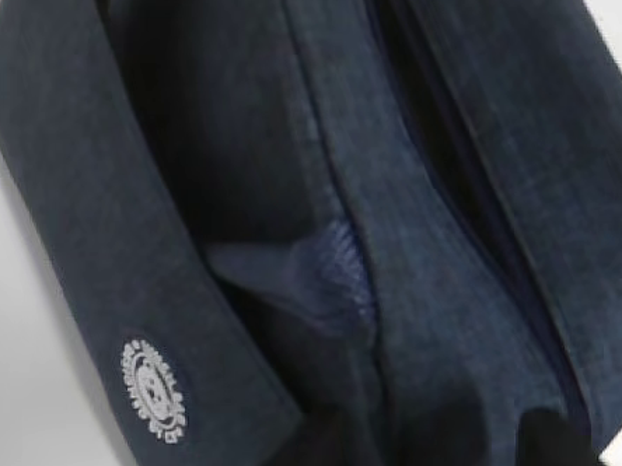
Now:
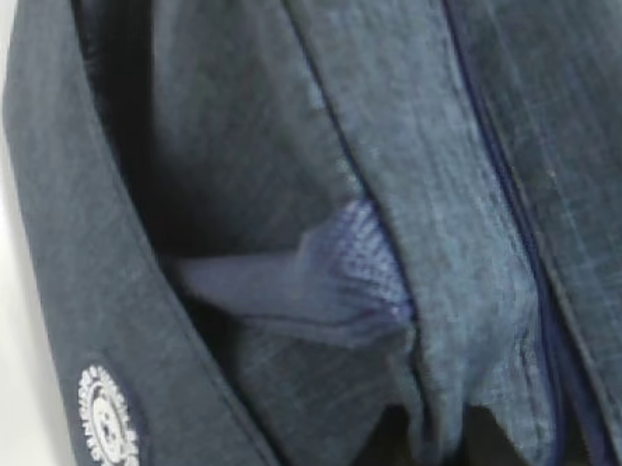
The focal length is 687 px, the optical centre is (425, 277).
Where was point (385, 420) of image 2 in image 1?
moved
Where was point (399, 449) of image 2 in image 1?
on the gripper
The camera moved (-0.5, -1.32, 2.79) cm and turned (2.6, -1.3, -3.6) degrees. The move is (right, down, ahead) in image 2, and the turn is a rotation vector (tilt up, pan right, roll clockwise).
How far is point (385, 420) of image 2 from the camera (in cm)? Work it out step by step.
In image 1: it moved, so can't triangulate
Depth by eye ~ 10.9 cm
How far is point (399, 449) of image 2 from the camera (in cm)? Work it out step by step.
In image 1: it moves with the camera, so can't triangulate
Depth by eye ~ 9.8 cm
